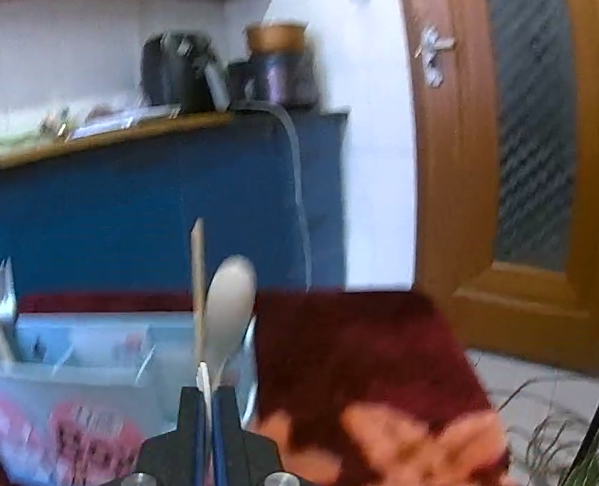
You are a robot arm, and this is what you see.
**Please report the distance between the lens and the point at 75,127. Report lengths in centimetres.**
113.5 cm.

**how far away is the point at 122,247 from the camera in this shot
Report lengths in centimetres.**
89.9 cm.

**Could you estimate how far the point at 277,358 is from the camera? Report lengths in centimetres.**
39.5 cm.

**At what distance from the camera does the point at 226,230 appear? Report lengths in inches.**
45.8 in.

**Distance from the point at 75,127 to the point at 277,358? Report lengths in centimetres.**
107.3 cm.

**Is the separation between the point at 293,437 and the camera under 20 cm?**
No.

